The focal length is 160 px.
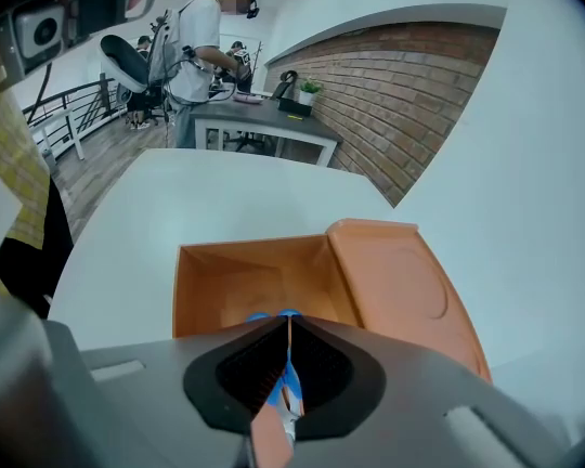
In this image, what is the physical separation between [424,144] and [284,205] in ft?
1.892

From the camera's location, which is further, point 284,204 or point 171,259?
point 284,204

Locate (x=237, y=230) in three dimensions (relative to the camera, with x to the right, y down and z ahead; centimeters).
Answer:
(-7.4, -0.5, 21.5)

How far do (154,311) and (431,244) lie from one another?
480mm

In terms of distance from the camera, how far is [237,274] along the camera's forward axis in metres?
0.166

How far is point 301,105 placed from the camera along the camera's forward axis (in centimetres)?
100.3

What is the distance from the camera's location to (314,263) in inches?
7.61

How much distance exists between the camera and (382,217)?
1.167 feet

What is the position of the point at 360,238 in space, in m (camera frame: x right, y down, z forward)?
(0.068, 0.005, 0.157)

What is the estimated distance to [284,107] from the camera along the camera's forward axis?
1000 millimetres

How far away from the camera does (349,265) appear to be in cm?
13.3

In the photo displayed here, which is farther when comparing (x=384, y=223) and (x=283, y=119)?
(x=283, y=119)

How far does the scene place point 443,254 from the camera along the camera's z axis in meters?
0.271

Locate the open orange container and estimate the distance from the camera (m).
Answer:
(230, 277), 0.162 m

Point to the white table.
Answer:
(163, 200)

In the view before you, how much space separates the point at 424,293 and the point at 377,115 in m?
0.826

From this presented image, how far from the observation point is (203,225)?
0.201 meters

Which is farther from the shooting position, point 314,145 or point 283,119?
point 314,145

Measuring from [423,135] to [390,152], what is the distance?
156mm
